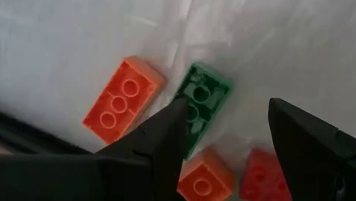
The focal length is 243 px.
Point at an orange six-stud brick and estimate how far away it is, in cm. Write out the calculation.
Pixel: (122, 100)
Opposite edges: (97, 135), (149, 64)
Size in the image = sqrt((149 - 97)**2 + (135 - 64)**2) = 88 px
Actual size ~ 6.9 cm
Distance from the camera = focal length * actual size / size in the image = 243 * 6.9 / 88 = 19.1 cm
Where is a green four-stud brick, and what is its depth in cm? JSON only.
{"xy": [200, 100], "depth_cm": 16.8}
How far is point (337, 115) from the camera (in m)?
0.175
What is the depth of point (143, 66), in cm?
18.2
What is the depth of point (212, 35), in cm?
18.2
